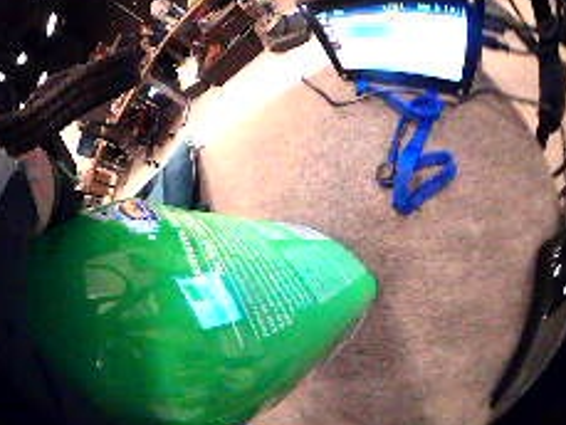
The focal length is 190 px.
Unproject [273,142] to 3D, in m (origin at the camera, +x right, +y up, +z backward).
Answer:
(-0.011, 0.083, -0.210)

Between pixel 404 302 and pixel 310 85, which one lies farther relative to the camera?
pixel 310 85

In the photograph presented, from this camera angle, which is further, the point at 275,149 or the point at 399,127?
the point at 275,149

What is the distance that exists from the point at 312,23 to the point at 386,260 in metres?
0.20

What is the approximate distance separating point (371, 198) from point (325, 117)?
0.10m

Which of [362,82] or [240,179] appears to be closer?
[362,82]

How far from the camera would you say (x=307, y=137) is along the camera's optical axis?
0.19 m

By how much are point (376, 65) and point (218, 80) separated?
68.33 inches

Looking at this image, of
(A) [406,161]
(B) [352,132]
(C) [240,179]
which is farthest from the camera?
(C) [240,179]

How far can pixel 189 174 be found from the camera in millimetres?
247

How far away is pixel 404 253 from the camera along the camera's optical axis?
12.5 centimetres

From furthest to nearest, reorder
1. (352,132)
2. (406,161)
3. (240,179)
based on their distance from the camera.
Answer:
1. (240,179)
2. (352,132)
3. (406,161)

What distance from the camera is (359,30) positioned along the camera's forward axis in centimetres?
8.9

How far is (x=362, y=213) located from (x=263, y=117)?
0.18 metres

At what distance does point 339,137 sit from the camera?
6.56 inches

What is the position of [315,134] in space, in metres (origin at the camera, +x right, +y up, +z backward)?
(0.035, 0.080, -0.182)

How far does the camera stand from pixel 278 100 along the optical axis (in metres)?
0.22

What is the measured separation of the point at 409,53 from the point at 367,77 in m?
0.06

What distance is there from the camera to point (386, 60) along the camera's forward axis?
107 mm

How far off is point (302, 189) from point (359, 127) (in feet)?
0.27

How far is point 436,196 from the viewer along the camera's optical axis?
116 mm

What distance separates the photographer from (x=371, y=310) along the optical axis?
133 millimetres

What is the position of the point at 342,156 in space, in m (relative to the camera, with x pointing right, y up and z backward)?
(0.056, 0.050, -0.163)
